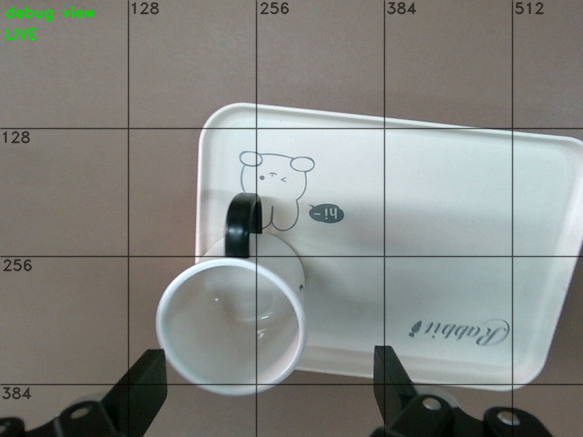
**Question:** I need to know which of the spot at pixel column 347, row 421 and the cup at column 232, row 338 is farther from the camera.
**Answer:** The spot at pixel column 347, row 421

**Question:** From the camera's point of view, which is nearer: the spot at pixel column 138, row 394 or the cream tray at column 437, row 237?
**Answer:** The spot at pixel column 138, row 394

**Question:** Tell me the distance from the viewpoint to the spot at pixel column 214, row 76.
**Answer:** 10.6 inches

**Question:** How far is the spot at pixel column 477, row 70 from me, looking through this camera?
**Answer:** 10.2 inches

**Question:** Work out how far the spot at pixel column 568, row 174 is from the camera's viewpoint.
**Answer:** 10.8 inches

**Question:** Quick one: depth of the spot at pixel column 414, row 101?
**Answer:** 10.5 inches

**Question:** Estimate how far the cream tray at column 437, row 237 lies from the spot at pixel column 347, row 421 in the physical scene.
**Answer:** 7.7 inches

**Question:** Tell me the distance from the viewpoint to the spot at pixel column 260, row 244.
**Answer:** 10.0 inches

